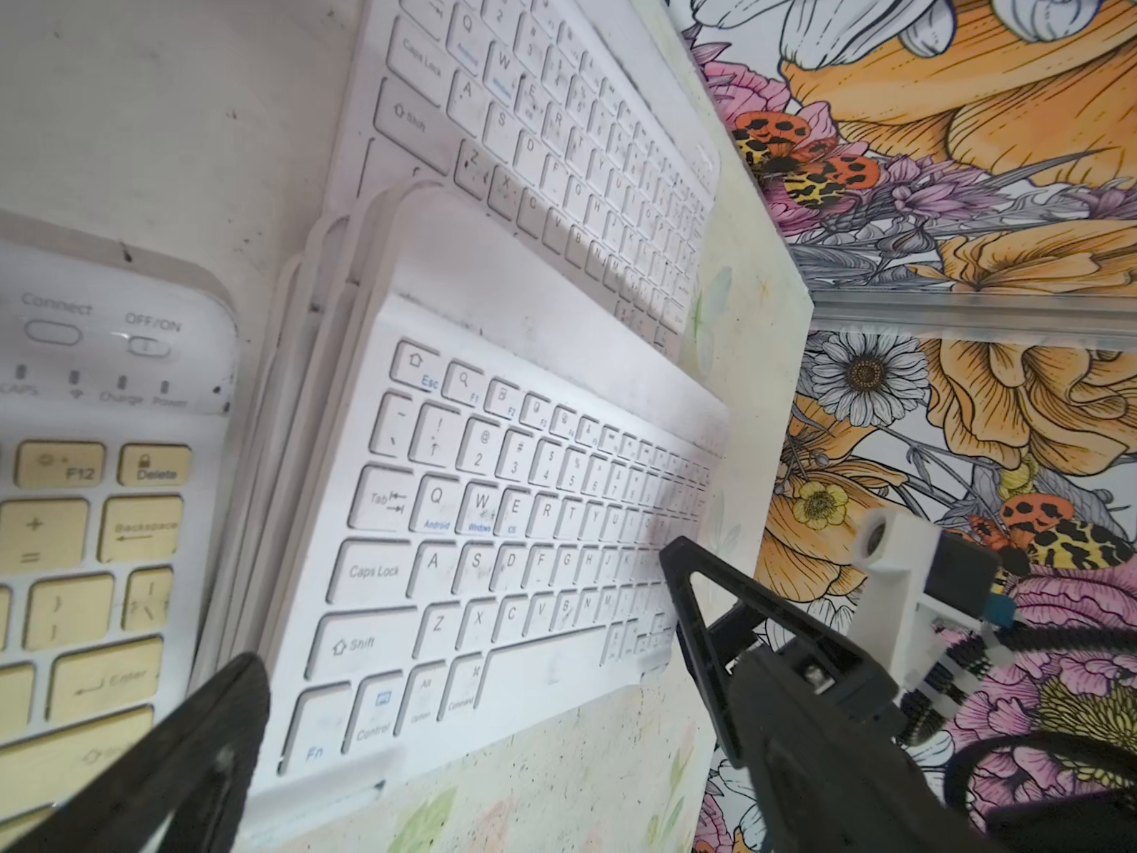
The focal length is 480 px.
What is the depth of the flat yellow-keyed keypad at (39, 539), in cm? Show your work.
Actual size: about 1.5 cm
Opposite edges: (38, 500), (40, 570)
Size in pixels = sqrt((40 - 38)^2 + (570 - 500)^2) = 70 px
Depth = focal length * actual size / size in pixels = 480 * 1.5 / 70 = 10.3 cm
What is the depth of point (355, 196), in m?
0.140
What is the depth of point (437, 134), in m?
0.156
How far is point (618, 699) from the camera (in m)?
0.348
